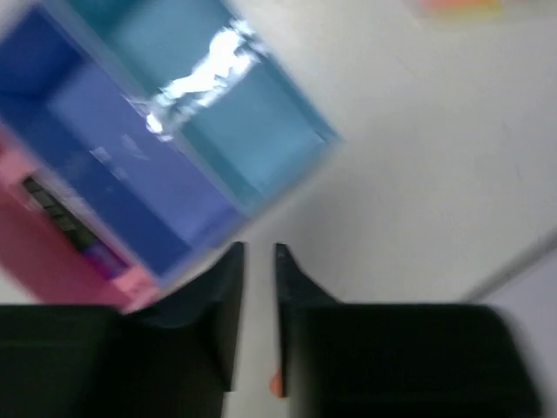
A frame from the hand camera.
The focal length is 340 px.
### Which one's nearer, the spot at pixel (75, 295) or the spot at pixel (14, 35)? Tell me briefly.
The closer one is the spot at pixel (14, 35).

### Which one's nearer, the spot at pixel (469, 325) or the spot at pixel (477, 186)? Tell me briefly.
The closer one is the spot at pixel (469, 325).

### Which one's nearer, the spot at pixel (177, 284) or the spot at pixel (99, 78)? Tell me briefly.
The closer one is the spot at pixel (99, 78).

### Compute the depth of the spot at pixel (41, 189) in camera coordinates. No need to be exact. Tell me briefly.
Depth: 0.27 metres.

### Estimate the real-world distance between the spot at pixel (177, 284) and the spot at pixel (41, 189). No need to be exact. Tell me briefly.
approx 0.13 metres

